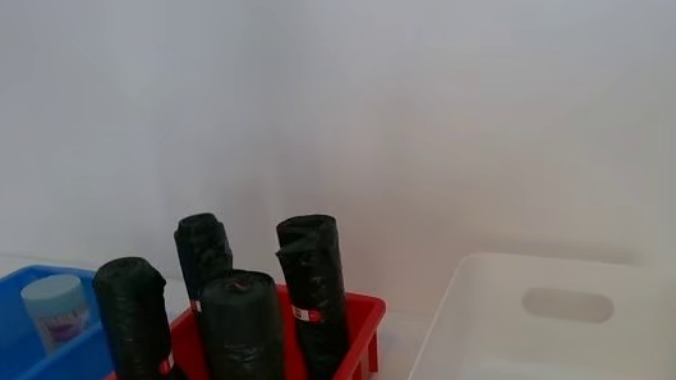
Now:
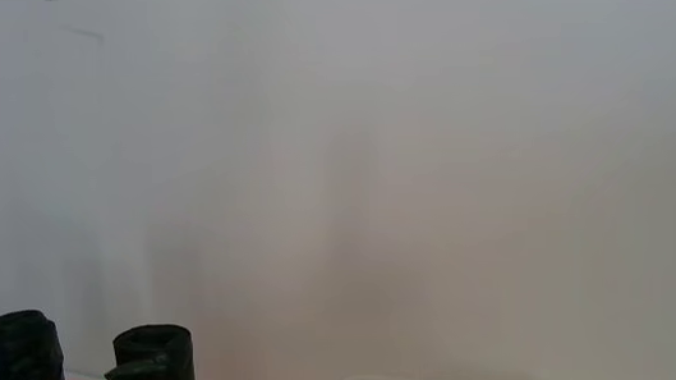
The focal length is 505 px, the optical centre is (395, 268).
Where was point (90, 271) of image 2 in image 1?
[226, 194]
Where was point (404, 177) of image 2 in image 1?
[503, 69]
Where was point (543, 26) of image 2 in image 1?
out of view
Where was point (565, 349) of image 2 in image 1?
[667, 220]
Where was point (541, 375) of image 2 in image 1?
[643, 247]
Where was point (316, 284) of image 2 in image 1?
[425, 183]
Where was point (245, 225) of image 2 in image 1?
[359, 135]
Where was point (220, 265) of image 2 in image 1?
[338, 175]
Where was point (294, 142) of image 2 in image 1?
[398, 50]
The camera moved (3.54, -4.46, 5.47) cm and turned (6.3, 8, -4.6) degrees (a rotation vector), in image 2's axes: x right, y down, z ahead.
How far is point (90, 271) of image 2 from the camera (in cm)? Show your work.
Match in image 1: (226, 194)
Lens distortion: small
Without the rotation = (226, 194) rotated by (-6.3, -8, 4.6) degrees = (151, 231)
Parallax in x = 151 - 90 = 61 px
Pixels from centre = 151 - 395 = -244 px
Depth = (focal length * move right - pixels from centre * move ahead) / parallax = (505 * 3.54 - (-244) * 5.47) / 61 = (1787.7 - (-1334.68)) / 61 = 3122.38 / 61 = 51.2 cm
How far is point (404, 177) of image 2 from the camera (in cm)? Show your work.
Match in image 1: (503, 69)
Lens distortion: small
Without the rotation = (503, 69) rotated by (-6.3, -8, 4.6) degrees = (441, 140)
Parallax in x = 441 - 404 = 37 px
Pixels from centre = 441 - 395 = 46 px
Depth = (focal length * move right - pixels from centre * move ahead) / parallax = (505 * 3.54 - 46 * 5.47) / 37 = (1787.7 - 251.62) / 37 = 1536.08 / 37 = 41.5 cm
